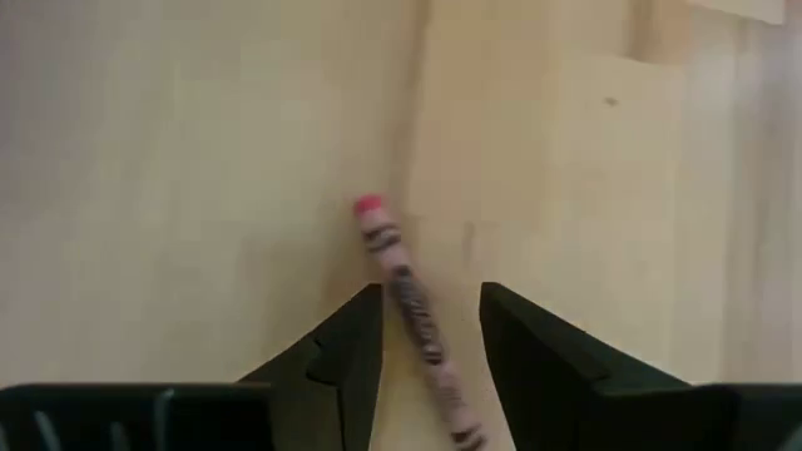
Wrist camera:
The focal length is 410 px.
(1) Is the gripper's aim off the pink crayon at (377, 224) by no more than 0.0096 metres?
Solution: No.
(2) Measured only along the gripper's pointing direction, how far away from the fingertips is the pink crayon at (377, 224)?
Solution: Around 0.7 inches forward.
